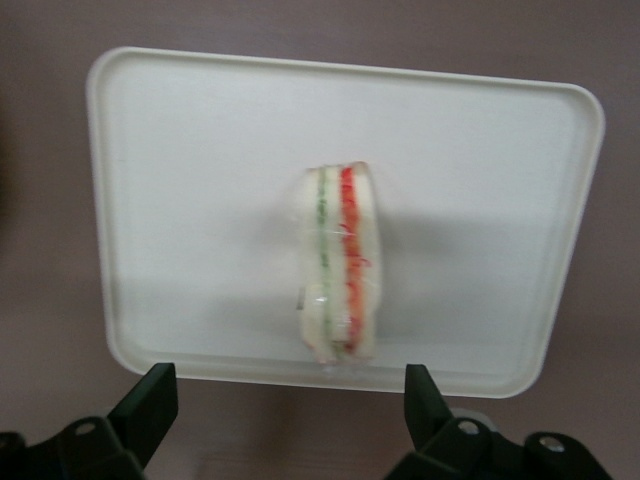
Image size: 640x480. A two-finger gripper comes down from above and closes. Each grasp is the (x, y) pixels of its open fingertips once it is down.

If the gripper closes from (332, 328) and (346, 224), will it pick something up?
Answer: No

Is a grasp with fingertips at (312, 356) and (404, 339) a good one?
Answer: No

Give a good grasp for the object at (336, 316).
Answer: [[289, 267], [392, 263]]

